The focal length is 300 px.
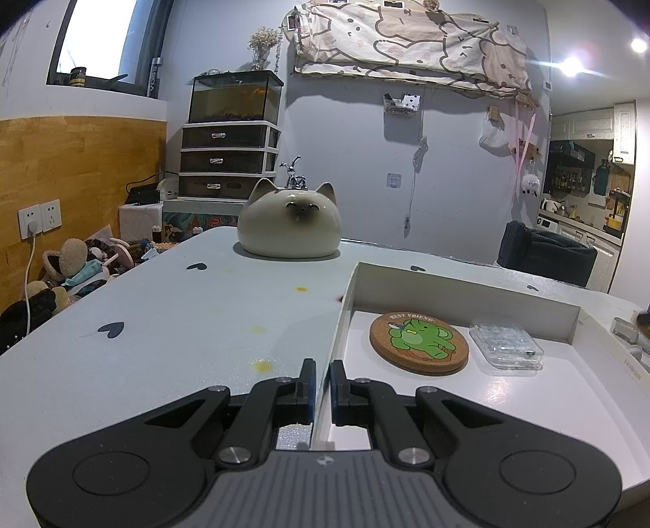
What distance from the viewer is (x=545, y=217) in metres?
2.34

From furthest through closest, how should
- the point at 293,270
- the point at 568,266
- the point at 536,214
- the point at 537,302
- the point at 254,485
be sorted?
1. the point at 536,214
2. the point at 568,266
3. the point at 293,270
4. the point at 537,302
5. the point at 254,485

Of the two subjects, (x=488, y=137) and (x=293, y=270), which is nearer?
(x=293, y=270)

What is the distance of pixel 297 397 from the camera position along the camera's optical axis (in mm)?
97

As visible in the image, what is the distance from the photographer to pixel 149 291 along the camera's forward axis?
12.73 inches

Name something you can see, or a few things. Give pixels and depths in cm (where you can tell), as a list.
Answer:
- cream ceramic cat (289,221): 45.3 cm
- cork coaster (419,343): 26.7 cm
- clear plastic case (506,345)
- shallow white box (467,293): 32.4 cm

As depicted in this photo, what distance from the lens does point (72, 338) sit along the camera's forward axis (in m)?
0.21

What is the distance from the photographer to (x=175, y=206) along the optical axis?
0.95 metres

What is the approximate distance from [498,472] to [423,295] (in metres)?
0.30

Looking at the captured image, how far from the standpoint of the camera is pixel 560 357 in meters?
0.28

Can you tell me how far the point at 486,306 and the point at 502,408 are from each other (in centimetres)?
15.3

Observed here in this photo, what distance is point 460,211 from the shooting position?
1120 mm

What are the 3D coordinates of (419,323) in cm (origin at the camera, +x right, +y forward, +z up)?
(9.9, 30.4, -2.8)

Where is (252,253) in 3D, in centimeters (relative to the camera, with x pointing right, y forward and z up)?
(-11.7, 48.1, 7.0)

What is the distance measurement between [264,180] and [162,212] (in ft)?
2.32

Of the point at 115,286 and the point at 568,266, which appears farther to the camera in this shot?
the point at 568,266

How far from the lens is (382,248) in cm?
60.4

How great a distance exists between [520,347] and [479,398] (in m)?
0.10
